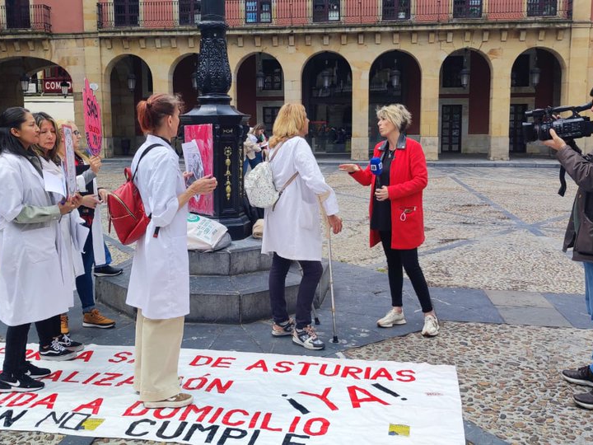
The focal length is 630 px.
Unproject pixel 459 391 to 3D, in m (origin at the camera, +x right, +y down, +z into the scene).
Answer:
(0.92, 0.95, 3.61)

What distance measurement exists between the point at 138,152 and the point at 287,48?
22106mm

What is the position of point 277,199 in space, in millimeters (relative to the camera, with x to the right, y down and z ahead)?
(-125, -156, 4209)

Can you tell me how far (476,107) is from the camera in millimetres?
28276

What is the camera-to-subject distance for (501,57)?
23635 mm

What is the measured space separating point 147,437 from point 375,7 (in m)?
23.2

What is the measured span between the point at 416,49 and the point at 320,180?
21.2 meters

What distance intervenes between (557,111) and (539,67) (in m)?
26.5

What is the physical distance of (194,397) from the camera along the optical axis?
3.50m

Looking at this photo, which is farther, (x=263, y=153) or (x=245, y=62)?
(x=245, y=62)

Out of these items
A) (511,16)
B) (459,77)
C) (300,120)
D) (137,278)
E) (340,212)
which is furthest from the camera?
(459,77)

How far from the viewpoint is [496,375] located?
3.85m

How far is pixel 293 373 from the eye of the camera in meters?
3.82

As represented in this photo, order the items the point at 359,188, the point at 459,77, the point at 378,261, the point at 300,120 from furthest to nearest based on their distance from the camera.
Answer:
the point at 459,77 > the point at 359,188 > the point at 378,261 > the point at 300,120

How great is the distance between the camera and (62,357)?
13.3 ft

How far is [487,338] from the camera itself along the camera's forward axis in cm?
452

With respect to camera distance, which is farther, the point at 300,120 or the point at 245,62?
the point at 245,62

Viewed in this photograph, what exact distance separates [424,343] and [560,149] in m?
1.68

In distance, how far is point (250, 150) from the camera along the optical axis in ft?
26.8

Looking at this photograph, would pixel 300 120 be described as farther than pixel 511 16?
No

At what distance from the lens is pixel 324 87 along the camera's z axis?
93.5 ft

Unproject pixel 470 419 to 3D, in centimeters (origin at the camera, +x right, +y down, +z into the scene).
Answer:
(89, 101, 328)

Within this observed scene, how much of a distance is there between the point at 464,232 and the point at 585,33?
57.6 ft
